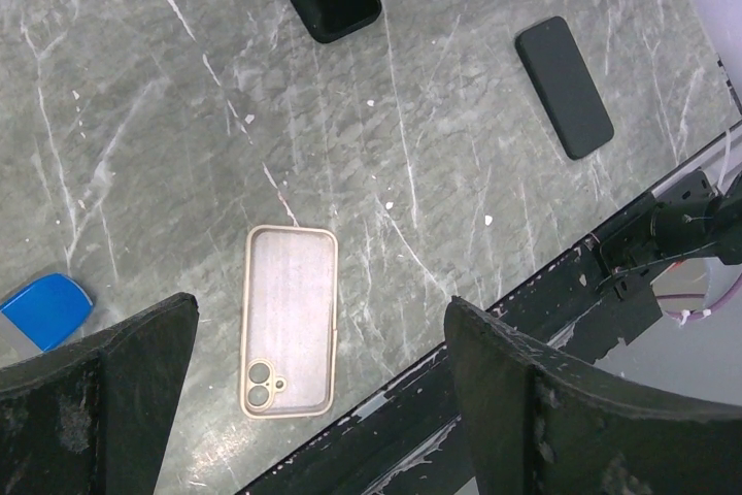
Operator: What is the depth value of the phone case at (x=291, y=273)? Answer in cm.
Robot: The camera sees the phone case at (x=291, y=273) at a depth of 36.9 cm.
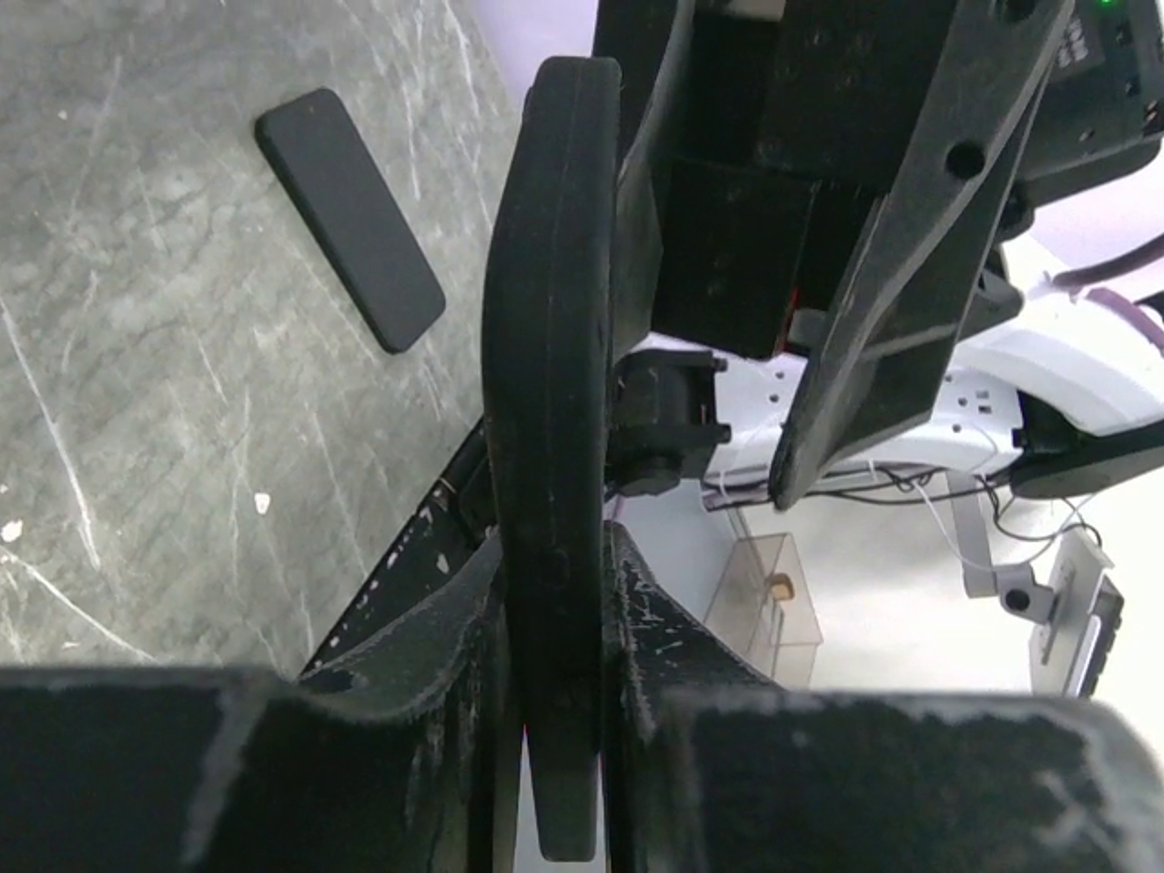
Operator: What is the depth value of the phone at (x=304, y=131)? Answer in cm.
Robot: The camera sees the phone at (x=304, y=131) at a depth of 42.8 cm.
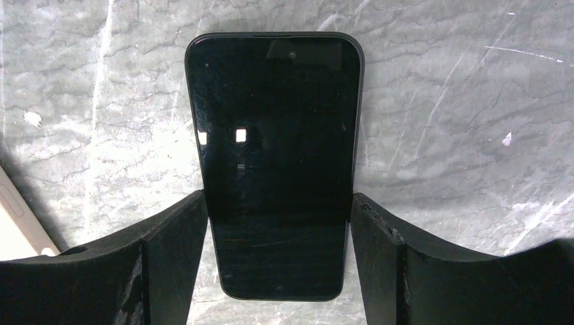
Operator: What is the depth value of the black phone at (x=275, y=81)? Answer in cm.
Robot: The camera sees the black phone at (x=275, y=81) at a depth of 12.0 cm.
